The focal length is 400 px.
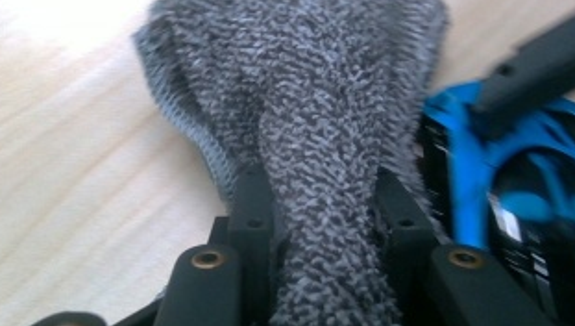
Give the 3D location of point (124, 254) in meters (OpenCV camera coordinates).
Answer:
(-0.045, 0.025, 0.109)

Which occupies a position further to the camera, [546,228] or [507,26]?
[507,26]

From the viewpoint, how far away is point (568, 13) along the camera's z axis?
17.6cm

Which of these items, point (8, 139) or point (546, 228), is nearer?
point (546, 228)

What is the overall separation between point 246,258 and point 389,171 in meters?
0.037

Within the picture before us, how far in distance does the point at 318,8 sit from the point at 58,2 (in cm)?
11.0

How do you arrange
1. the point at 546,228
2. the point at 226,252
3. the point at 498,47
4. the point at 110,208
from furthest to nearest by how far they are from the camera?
the point at 498,47 > the point at 110,208 > the point at 546,228 > the point at 226,252

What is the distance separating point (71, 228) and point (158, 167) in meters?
0.030

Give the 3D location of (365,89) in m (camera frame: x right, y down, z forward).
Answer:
(0.017, -0.016, 0.091)

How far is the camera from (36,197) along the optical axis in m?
0.114

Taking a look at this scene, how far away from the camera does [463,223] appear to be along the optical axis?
9.5 cm

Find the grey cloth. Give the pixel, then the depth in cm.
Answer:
(300, 60), 8.8 cm

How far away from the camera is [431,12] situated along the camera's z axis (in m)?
0.119

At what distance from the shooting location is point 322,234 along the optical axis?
0.235 ft

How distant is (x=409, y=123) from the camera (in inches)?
3.92

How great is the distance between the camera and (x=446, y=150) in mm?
105

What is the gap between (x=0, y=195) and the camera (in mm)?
113

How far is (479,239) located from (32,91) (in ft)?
0.458
